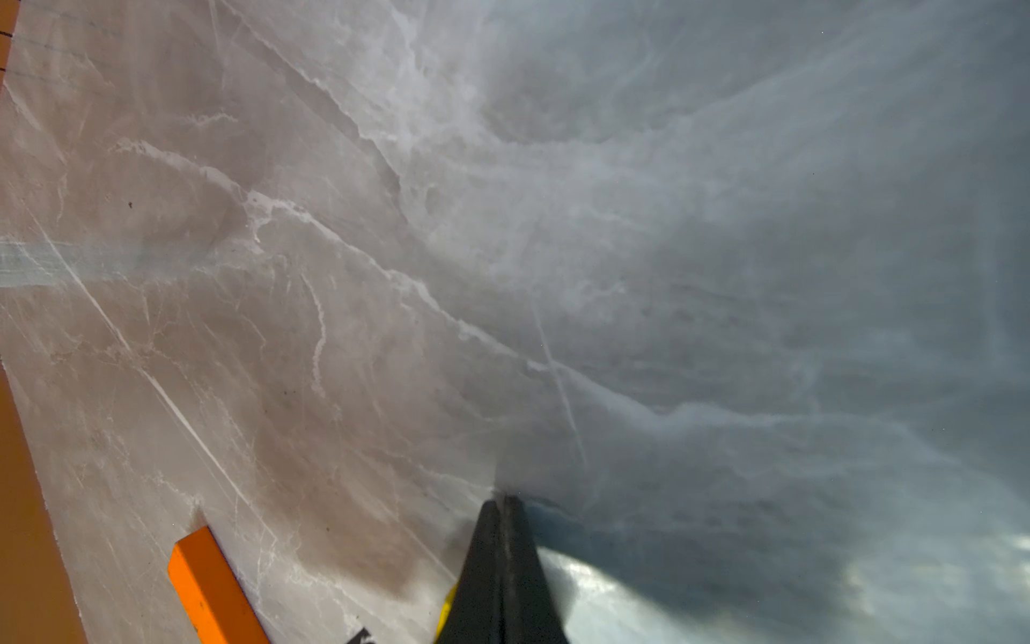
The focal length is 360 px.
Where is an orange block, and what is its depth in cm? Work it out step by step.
Pixel: (205, 584)
Endpoints: (186, 611), (238, 584)
Span in the image = √((238 - 186)² + (611 - 584)²) = 59 px
Physical span ≈ 2.9 cm
Distance from the camera = focal length · physical span / span in the image = 360 · 2.9 / 59 = 17.7 cm
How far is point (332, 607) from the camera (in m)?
0.147
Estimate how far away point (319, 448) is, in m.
0.136
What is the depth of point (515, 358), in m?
0.090
